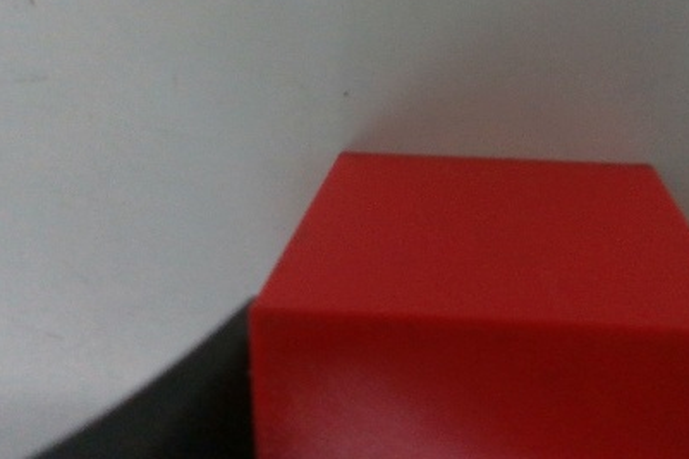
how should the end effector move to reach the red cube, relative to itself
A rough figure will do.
right: 0 centimetres, up: 2 centimetres, back: 3 centimetres

